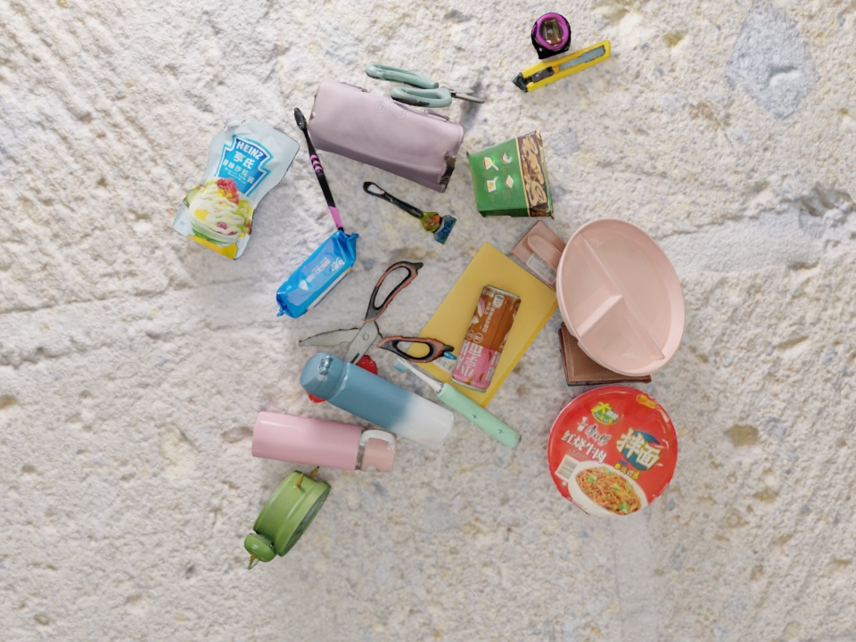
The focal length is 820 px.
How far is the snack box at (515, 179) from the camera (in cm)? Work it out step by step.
Edges: (470, 173), (547, 173)
Actual span across the view ~ 10.6 cm
Span in the image = 547 - 470 = 77 px
Depth = focal length * actual span / span in the image = 820 * 10.6 / 77 = 112.9 cm
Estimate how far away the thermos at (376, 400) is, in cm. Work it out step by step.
Edges: (304, 366), (448, 434)
Actual span across the view ~ 22.2 cm
Span in the image = sqrt((448 - 304)**2 + (434 - 366)**2) = 159 px
Depth = focal length * actual span / span in the image = 820 * 22.2 / 159 = 114.5 cm
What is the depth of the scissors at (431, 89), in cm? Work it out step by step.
Edges: (365, 67), (483, 102)
Actual span across the view ~ 16.6 cm
Span in the image = sqrt((483 - 365)**2 + (102 - 67)**2) = 123 px
Depth = focal length * actual span / span in the image = 820 * 16.6 / 123 = 110.7 cm
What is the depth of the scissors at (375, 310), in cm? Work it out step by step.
Edges: (300, 345), (451, 346)
Actual span across the view ~ 21.5 cm
Span in the image = sqrt((451 - 300)**2 + (346 - 345)**2) = 151 px
Depth = focal length * actual span / span in the image = 820 * 21.5 / 151 = 116.8 cm
